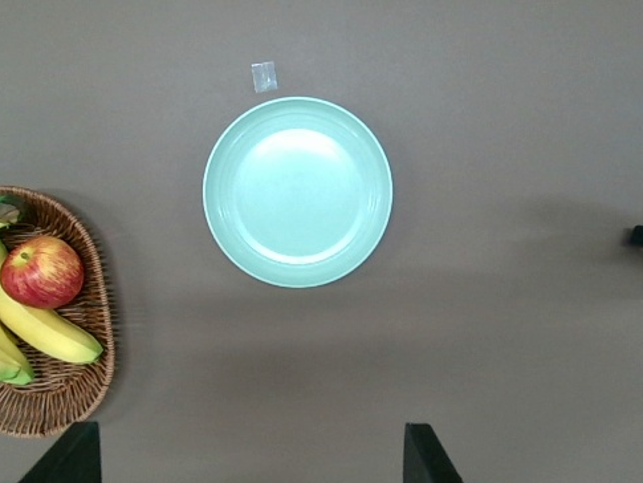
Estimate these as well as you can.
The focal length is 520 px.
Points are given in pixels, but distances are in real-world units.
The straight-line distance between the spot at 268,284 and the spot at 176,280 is 102 mm.
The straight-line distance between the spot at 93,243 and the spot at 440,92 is 400 mm.
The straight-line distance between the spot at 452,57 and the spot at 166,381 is 474 mm.
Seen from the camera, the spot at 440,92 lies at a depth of 551 mm.
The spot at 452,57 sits 546 mm from the camera.
